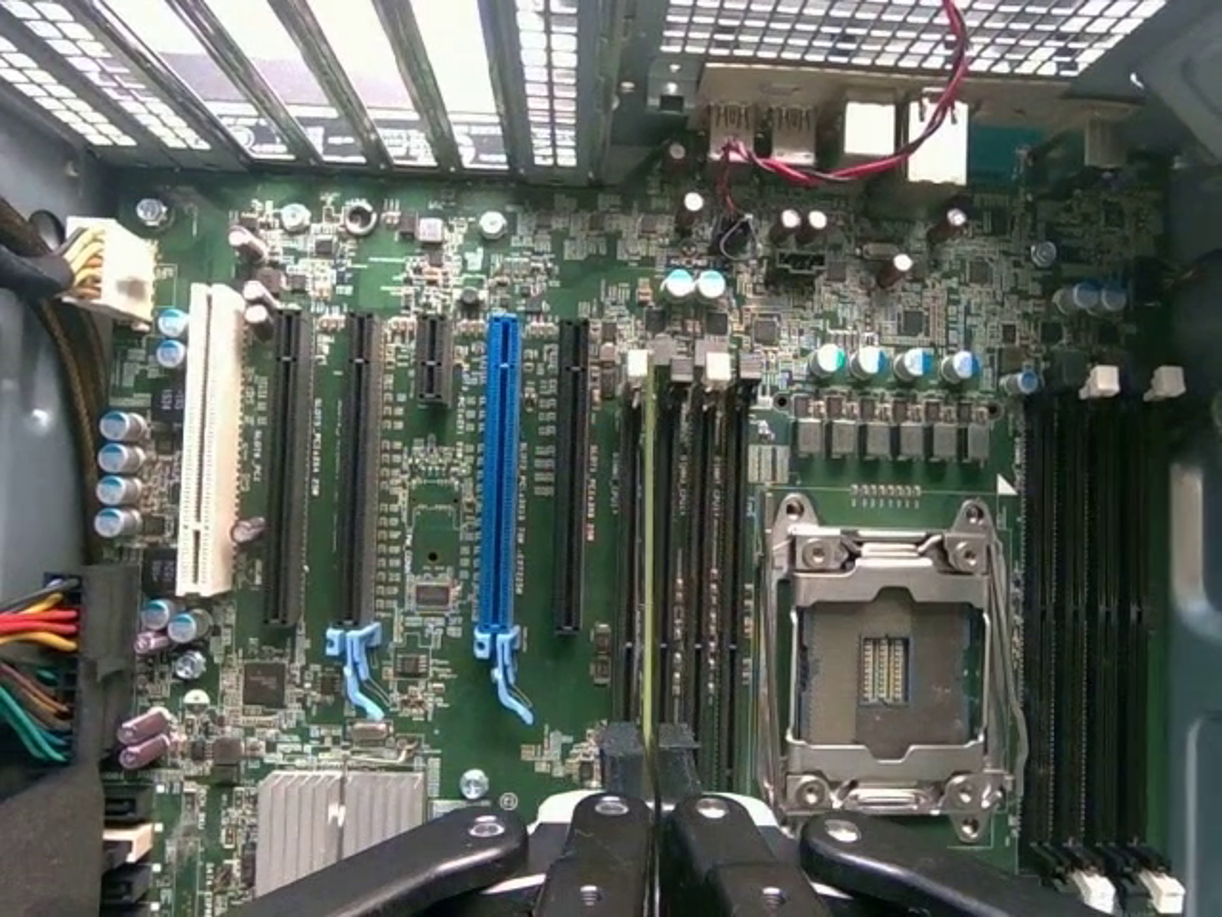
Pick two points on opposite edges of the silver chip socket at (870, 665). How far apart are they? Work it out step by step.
Real size: about 6.7 cm
Opposite edges: (789, 663), (1003, 669)
Size in pixels = sqrt((1003 - 789)^2 + (669 - 663)^2) = 214 px
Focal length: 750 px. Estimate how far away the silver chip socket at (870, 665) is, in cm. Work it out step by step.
Depth = focal length * real size / size in pixels = 750 * 6.7 / 214 = 23.5 cm
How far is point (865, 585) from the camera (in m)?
0.22
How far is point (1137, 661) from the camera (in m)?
0.23
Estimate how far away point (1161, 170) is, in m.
0.24
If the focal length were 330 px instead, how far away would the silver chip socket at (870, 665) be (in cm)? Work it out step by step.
Depth = focal length * real size / size in pixels = 330 * 6.7 / 214 = 10.3 cm
